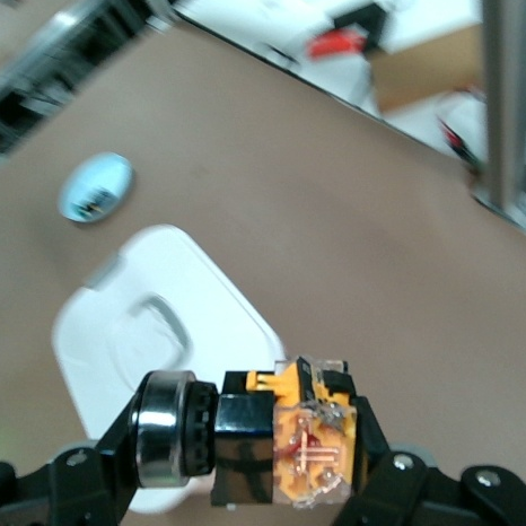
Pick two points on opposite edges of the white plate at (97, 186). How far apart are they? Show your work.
Physical size ≈ 18.1 cm
Edge pixels: (71, 219), (121, 156)
Size in pixels = √((121 - 71)² + (219 - 156)²) = 80 px
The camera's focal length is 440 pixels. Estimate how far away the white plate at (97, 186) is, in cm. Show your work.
Distance from the camera = focal length × physical size / size in pixels = 440 × 18.1 / 80 = 99.6 cm
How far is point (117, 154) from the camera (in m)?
1.054
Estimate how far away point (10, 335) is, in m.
0.880
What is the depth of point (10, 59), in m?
1.715
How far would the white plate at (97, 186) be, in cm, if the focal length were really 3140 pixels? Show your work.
Distance from the camera = focal length × physical size / size in pixels = 3140 × 18.1 / 80 = 710.4 cm
